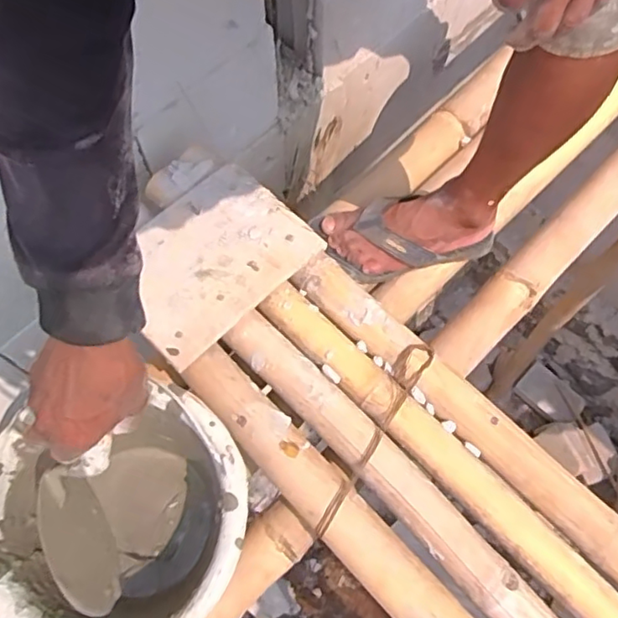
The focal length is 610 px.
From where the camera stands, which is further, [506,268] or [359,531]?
[506,268]

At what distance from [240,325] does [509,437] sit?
0.330 meters

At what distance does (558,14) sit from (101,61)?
0.303 m

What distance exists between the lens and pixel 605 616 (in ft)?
2.032

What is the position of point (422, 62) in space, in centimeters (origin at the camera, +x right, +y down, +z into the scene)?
(24.3, -52.9, 132.4)

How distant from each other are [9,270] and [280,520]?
18.86 inches

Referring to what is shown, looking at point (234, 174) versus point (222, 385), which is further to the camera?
point (234, 174)

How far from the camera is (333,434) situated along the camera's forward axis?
669 millimetres

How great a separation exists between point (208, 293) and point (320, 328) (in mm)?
140

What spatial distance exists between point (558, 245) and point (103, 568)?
691 millimetres

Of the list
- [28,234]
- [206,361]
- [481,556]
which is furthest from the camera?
[206,361]

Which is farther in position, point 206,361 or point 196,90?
point 196,90

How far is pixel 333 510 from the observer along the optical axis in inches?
25.04

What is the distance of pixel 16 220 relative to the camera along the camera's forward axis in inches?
14.17

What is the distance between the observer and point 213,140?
94.1 cm

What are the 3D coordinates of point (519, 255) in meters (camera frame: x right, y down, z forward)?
(0.283, -0.072, 0.821)

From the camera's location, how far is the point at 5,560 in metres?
0.546

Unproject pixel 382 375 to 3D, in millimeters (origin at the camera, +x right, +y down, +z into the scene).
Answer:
(86, 77, 705)

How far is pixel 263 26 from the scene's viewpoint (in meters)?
0.871

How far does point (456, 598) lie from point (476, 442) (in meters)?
0.165

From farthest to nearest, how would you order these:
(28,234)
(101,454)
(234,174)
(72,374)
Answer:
(234,174)
(101,454)
(72,374)
(28,234)

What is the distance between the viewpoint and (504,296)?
31.23 inches

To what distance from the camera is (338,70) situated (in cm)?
109.4
